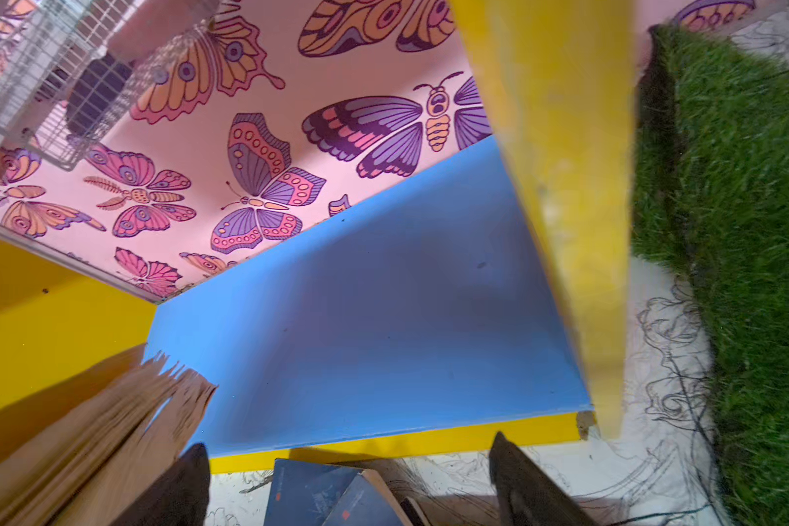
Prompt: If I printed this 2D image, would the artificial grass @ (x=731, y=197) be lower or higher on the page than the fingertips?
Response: In the 2D image, the artificial grass @ (x=731, y=197) appears higher than the fingertips.

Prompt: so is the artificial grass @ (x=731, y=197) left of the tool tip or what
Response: no

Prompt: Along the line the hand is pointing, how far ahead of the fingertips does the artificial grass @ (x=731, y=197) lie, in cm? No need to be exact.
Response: 16 centimetres in the pointing direction.

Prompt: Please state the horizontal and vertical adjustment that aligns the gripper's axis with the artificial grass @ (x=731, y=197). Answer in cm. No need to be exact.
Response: Go 26 centimetres right and 3 centimetres up.

